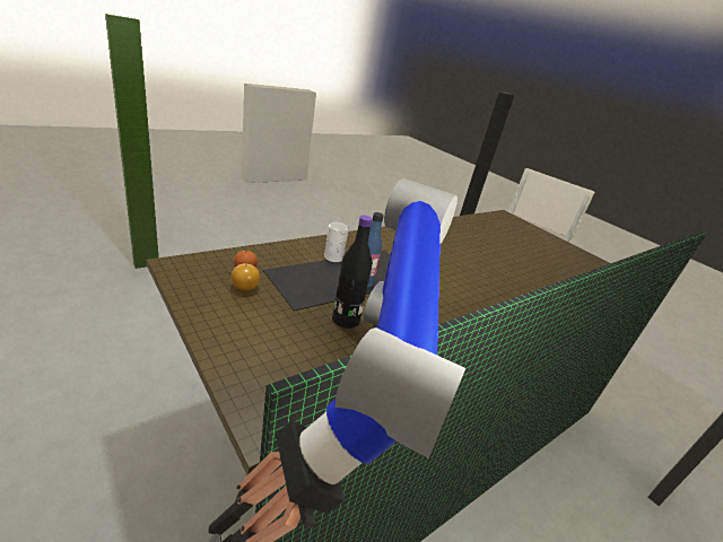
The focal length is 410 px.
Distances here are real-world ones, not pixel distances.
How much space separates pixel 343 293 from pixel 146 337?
4.370 feet

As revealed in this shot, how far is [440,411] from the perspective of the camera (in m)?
0.360

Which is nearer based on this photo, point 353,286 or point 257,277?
point 353,286

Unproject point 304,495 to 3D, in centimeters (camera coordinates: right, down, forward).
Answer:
(-5.3, 21.0, 38.4)

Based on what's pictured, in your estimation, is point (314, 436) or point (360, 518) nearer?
point (314, 436)

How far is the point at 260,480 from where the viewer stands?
461 mm

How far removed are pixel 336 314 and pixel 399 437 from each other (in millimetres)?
702

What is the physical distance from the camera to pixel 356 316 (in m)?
1.068

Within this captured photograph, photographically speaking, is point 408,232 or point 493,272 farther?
point 493,272

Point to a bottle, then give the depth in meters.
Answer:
(354, 278), 1.001 meters

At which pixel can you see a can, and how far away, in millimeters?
(336, 242), 1318 millimeters

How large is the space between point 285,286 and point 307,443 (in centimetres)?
81.2

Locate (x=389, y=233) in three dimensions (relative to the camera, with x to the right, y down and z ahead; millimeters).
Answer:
(112, -153, 1654)

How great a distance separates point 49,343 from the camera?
1779 millimetres

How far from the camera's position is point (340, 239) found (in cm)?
131.6

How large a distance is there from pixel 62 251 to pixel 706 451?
3195 mm

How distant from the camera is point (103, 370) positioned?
5.600 ft

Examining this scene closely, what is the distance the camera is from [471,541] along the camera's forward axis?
1.374m

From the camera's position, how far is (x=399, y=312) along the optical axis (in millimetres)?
462
